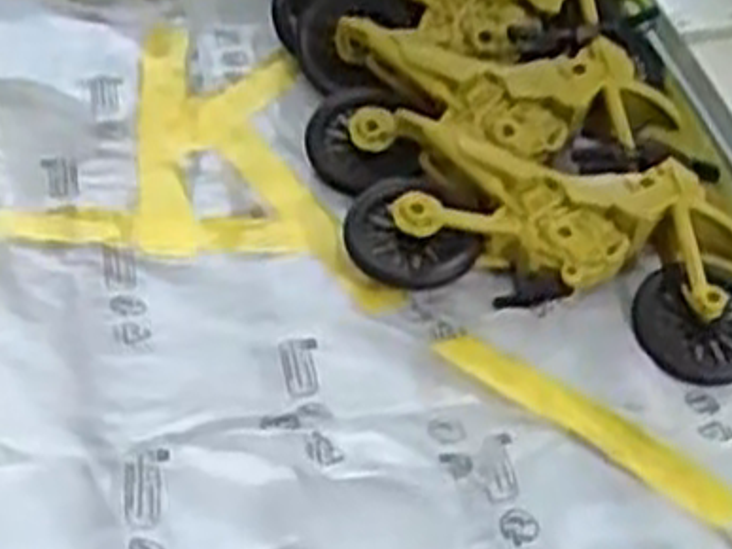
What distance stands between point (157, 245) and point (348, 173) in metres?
0.06

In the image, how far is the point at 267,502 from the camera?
319 mm

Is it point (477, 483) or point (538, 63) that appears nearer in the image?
point (477, 483)

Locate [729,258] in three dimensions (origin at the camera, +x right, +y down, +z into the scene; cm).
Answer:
(10.5, -0.5, 40.2)

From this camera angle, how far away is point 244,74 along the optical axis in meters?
0.46

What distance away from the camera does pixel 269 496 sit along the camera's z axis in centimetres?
32.0

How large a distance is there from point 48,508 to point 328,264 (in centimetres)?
11.8

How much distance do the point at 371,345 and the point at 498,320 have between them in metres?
0.04

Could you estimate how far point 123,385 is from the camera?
13.50 inches

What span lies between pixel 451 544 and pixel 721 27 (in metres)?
0.30

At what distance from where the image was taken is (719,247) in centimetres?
40.2

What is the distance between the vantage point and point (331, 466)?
12.85 inches

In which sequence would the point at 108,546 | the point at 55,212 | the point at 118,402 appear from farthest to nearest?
the point at 55,212
the point at 118,402
the point at 108,546

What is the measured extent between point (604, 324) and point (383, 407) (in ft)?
0.23

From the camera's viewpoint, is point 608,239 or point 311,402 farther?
point 608,239

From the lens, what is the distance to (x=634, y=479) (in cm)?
34.0

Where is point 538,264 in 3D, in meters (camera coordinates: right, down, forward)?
(0.048, -0.003, 0.387)

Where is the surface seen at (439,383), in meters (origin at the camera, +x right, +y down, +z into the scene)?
(0.019, 0.028, 0.360)

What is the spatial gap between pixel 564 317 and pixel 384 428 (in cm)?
6.8

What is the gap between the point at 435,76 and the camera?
42.8 cm

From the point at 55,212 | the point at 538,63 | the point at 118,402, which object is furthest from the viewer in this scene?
the point at 538,63

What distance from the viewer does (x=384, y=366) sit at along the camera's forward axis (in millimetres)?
367

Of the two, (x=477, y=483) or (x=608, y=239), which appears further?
(x=608, y=239)
